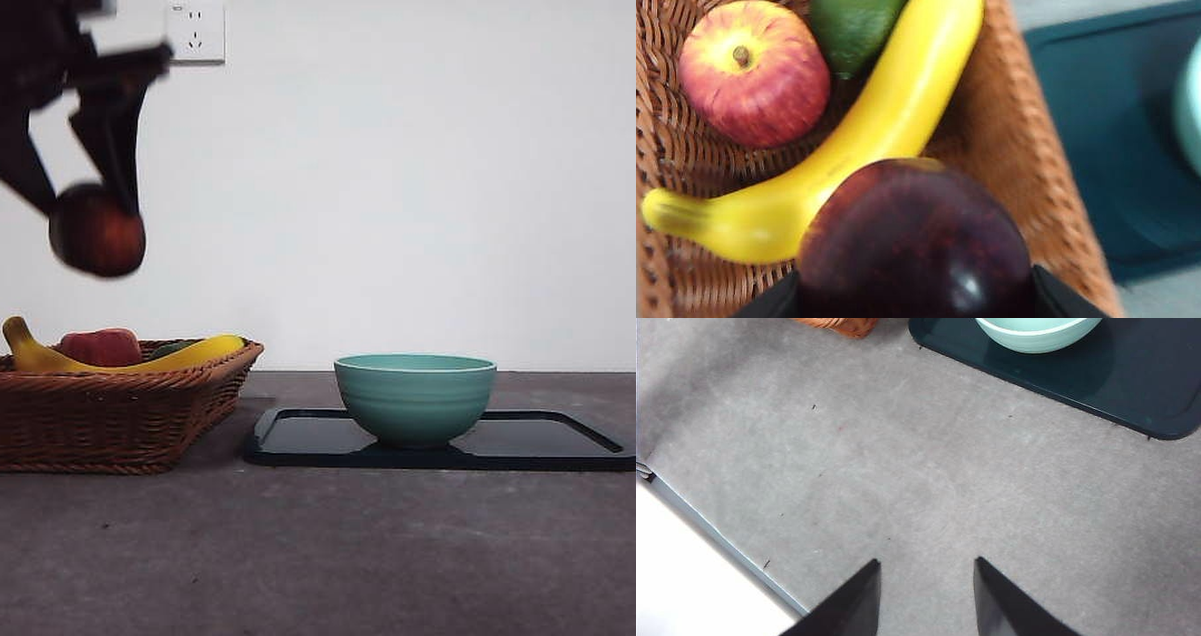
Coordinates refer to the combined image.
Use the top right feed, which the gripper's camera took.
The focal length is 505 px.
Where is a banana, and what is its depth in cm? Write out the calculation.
Location: (849, 138)
Opposite edges: (697, 243), (981, 24)
Size in the image = √((981 - 697)² + (243 - 24)²) = 359 px
Real size ≈ 17.2 cm
Distance = focal length · real size / size in the image = 505 · 17.2 / 359 = 24.2 cm
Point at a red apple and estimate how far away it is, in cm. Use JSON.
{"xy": [754, 72], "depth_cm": 23.5}
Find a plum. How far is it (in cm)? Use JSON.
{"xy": [916, 278], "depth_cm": 9.9}
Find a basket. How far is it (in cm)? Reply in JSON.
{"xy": [999, 133], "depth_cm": 26.7}
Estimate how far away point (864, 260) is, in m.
0.103
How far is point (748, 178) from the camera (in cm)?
28.4
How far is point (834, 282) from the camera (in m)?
0.104
